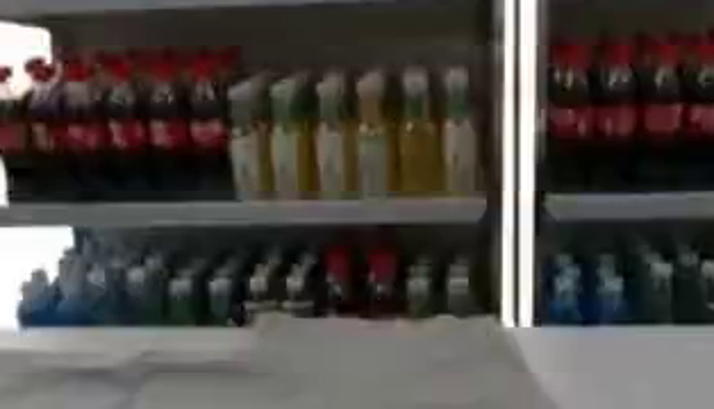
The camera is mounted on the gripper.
> what is distance of point <426, 314> to the camera
(A) 0.91 m
(B) 1.30 m
B
> Let me know the depth of point <480, 167>.
(A) 2.38 m
(B) 8.42 m
(C) 4.48 m
(D) 1.27 m
D
> which is deeper point <405, 287> or point <133, 244>
(A) point <133, 244>
(B) point <405, 287>
A
> What's the camera depth reading for point <153, 282>?
(A) 5.28 m
(B) 2.72 m
(C) 0.72 m
(D) 1.40 m
D
> Of point <155, 37> and point <169, 164>, which one is farther from the camera?
(A) point <155, 37>
(B) point <169, 164>
A
> Please estimate how far point <426, 314> lies from point <155, 37>.
(A) 0.57 m
(B) 0.82 m
(C) 1.20 m
B
